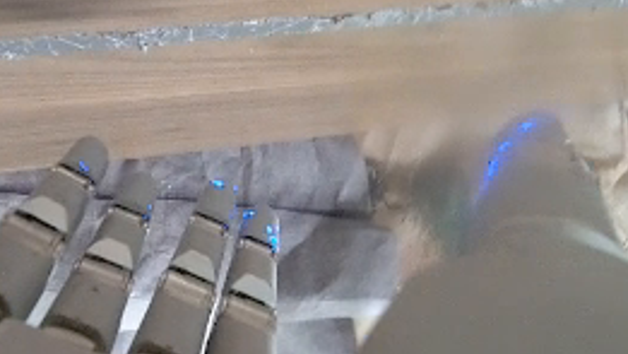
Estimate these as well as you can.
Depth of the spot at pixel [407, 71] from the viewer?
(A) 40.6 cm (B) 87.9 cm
(A) 40.6 cm
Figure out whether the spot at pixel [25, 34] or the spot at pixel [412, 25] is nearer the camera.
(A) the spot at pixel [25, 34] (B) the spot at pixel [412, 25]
(A) the spot at pixel [25, 34]
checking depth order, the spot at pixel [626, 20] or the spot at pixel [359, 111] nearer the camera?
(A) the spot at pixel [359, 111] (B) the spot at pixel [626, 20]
(B) the spot at pixel [626, 20]
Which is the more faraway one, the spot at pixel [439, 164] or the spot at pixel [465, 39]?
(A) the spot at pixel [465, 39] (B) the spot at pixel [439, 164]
(B) the spot at pixel [439, 164]
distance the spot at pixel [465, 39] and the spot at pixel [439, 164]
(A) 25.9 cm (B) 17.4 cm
(A) 25.9 cm
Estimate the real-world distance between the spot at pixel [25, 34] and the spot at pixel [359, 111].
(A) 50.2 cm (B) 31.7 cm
(B) 31.7 cm
